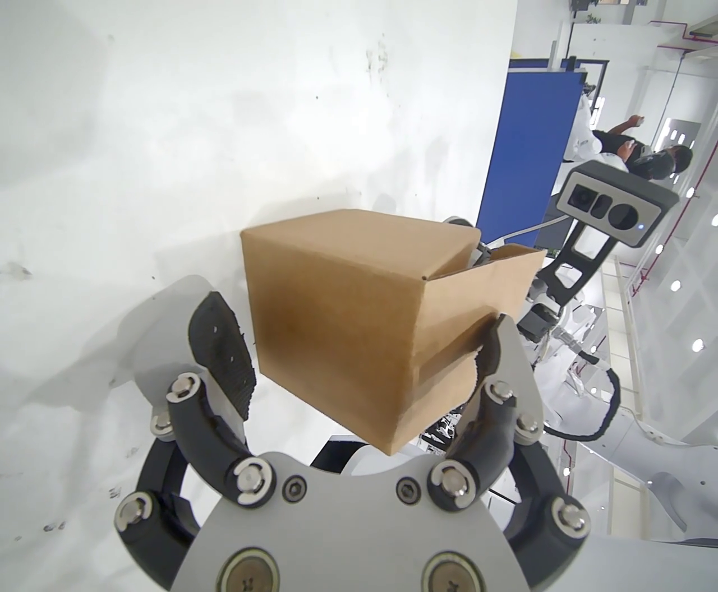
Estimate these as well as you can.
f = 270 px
Q: Estimate, in the real 3D scene, the distance from the surface at (x=151, y=116) to the surface at (x=623, y=271). Roughly is fine.
A: approximately 323 in
Q: How far from the surface at (x=271, y=163) is the surface at (x=576, y=93)? Roughly is fine.
A: approximately 42 in
Q: How far is the surface at (x=207, y=421) located from the surface at (x=187, y=221)? Roughly is fine.
A: approximately 3 in
Q: What's the distance from my viewpoint to the surface at (x=207, y=421)? Roughly is fine.
A: approximately 3 in
